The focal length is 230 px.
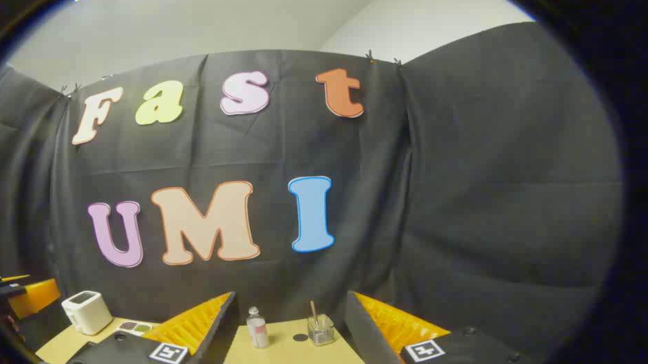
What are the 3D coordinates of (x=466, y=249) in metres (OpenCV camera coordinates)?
(0.512, 0.245, 0.633)

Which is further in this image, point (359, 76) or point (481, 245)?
point (359, 76)

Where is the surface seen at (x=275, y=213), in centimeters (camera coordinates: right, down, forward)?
(-17.2, 12.6, 77.7)

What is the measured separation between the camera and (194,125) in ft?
2.30

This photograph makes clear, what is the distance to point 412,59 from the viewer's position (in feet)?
3.38

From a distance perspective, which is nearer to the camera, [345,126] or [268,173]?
[268,173]

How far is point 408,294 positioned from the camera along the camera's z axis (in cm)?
81.5

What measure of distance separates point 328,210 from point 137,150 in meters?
0.77

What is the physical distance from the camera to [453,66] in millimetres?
750

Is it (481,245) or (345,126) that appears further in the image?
(345,126)

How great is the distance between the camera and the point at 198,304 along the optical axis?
0.63 meters

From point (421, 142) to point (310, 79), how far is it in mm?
595

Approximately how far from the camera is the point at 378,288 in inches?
35.59

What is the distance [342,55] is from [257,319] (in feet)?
4.68

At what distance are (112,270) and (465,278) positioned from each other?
1300 mm

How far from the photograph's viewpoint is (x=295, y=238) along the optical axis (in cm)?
79.5

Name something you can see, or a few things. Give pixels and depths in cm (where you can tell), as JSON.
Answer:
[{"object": "glass", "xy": [320, 329]}, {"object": "small bottle", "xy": [257, 328], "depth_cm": 51.2}]

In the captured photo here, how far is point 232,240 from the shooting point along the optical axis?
70.2cm
